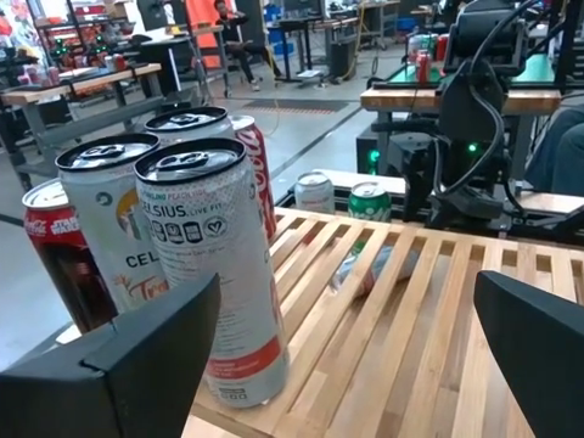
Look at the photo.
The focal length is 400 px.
Input: Please state the horizontal and vertical adjustment that aligns the gripper's axis with the black-lidded white can at (195, 175). (Unit: metres) A rough figure will do.
Output: 0.06 to the left / 0.02 up
Input: Which of the black-topped can at (95, 164) or the red can at (51, 225) is nearest the gripper's fingertips?
Output: black-topped can
Input: Measured only along the gripper's pointing direction, how far away from the fingertips is the black-lidded white can at (195, 175)? (Unit: metres) A rough figure will do. Digits only.
Output: 0.07
